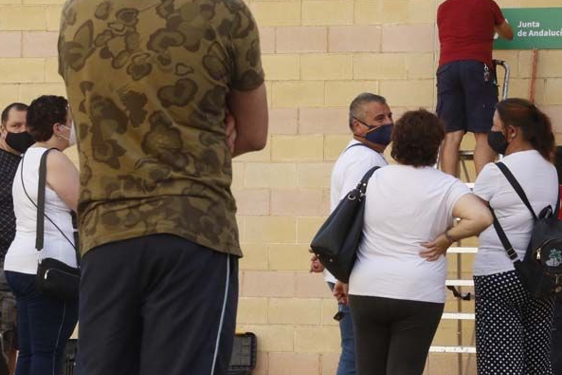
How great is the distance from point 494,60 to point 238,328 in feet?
10.1

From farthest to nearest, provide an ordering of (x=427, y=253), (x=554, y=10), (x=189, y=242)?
(x=554, y=10), (x=427, y=253), (x=189, y=242)

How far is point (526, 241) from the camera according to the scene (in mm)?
7791

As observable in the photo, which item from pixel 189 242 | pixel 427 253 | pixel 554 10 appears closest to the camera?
pixel 189 242

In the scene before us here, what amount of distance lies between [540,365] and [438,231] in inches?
42.6

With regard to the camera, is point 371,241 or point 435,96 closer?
point 371,241

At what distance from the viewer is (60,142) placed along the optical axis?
27.6 ft

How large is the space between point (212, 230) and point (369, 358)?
3629 millimetres

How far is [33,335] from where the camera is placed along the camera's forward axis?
838cm

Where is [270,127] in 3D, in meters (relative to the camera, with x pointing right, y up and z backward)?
(-0.09, 0.51, -12.40)

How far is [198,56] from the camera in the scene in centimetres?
391

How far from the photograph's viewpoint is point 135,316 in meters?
3.96

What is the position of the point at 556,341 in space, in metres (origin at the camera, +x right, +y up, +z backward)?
(2.13, -1.19, -11.33)

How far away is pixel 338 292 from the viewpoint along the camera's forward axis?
793 cm

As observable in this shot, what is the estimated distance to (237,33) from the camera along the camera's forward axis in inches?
156

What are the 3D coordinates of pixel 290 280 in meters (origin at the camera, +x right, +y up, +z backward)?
(0.08, -0.78, -12.34)

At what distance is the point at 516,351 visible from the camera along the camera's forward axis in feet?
25.6

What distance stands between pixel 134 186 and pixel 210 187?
21cm

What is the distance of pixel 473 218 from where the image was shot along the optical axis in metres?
7.32

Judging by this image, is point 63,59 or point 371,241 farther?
point 371,241

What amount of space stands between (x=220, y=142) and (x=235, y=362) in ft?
27.7

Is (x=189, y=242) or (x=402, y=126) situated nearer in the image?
(x=189, y=242)

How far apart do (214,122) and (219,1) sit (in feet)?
1.08
